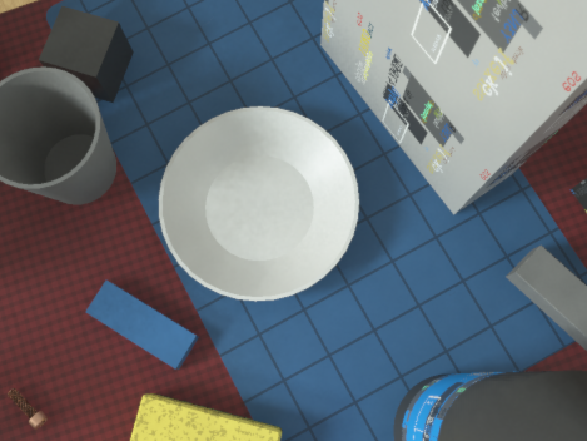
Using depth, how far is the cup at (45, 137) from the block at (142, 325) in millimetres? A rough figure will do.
176

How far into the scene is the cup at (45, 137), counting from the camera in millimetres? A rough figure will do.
534

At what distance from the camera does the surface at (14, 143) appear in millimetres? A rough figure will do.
501

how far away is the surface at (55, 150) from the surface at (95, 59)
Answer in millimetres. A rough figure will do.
87

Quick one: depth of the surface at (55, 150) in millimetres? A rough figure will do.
548

